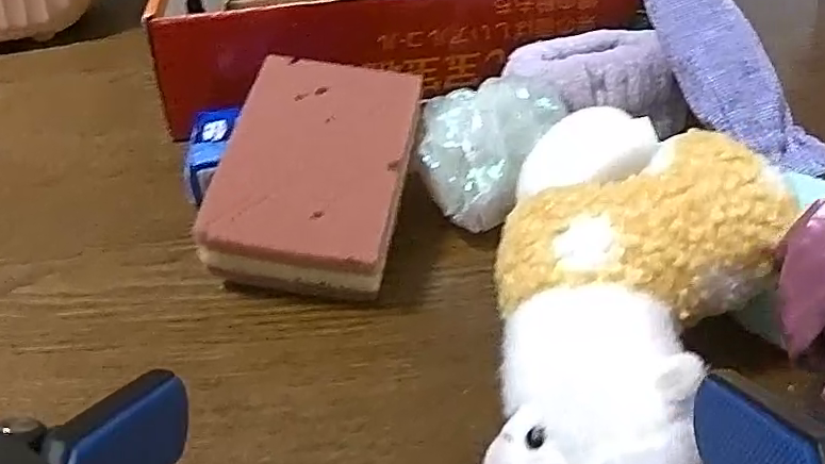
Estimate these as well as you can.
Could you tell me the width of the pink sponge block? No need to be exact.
7 cm
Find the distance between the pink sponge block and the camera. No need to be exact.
29 cm
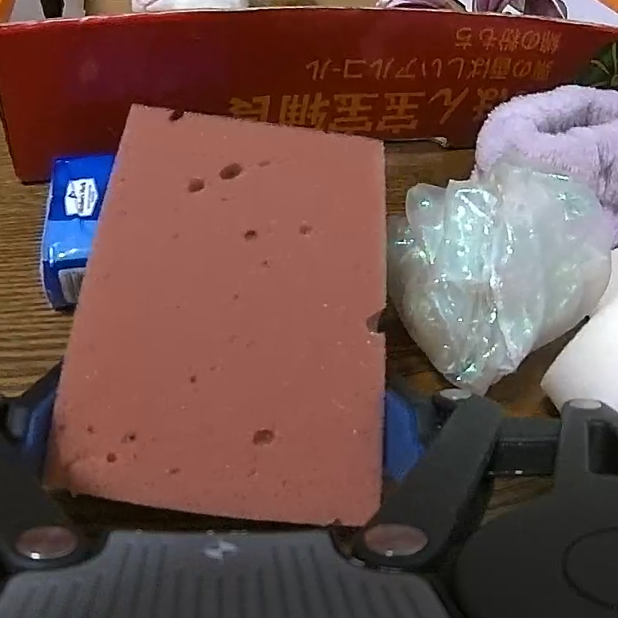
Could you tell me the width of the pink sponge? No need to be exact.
7 cm
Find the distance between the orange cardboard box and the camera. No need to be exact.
20 cm
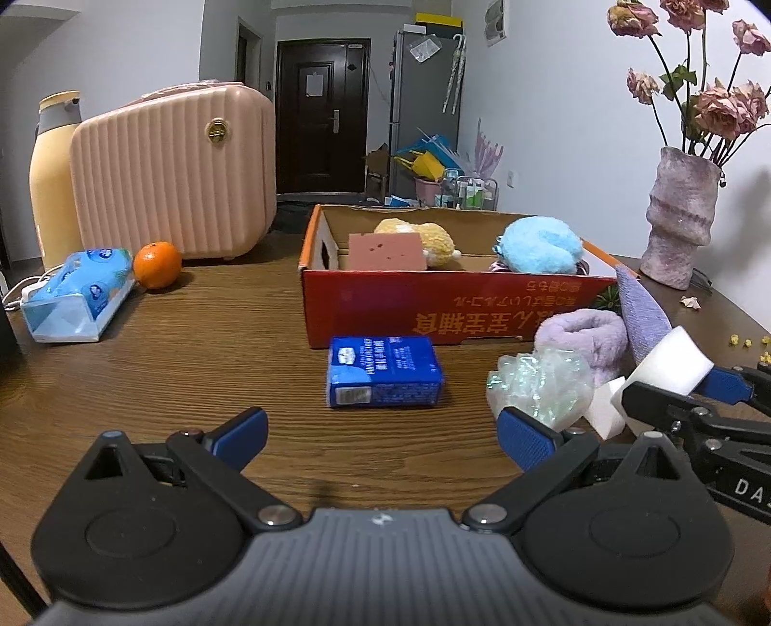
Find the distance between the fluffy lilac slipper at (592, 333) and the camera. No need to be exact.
23 cm
